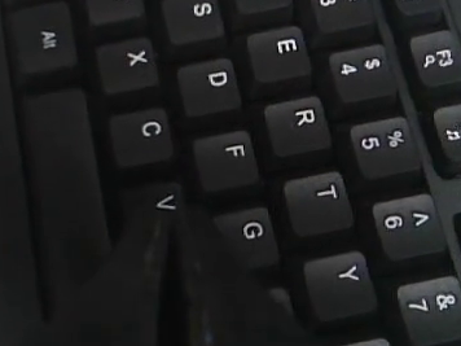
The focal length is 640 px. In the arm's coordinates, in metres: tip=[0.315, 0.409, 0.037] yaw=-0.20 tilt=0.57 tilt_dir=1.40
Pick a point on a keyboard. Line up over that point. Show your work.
Keyboard: at (233, 18)
Going straight down, the gripper lands at: (168, 281)
Gap right in the image ~ 0.016 m
Gap up in the image ~ 0.066 m
Image right, in the arm's axes = (cos(yaw), sin(yaw)) = (cos(-0.20), sin(-0.20)) = (0.980, -0.199)
Image up, in the arm's axes = (-sin(yaw), cos(yaw)) = (0.199, 0.980)
Move = gap right * image right + gap up * image up = 0.016 * (0.980, -0.199) + 0.066 * (0.199, 0.980) = (0.029, 0.061) m
Target = tip + move = (0.315, 0.409) + (0.029, 0.061) = (0.344, 0.470) m
Distance to move = sqrt(0.029**2 + 0.061**2) = 0.068 m
Lined up to begin with (within 0.02 m)? 0.068 >= 0.02, so no
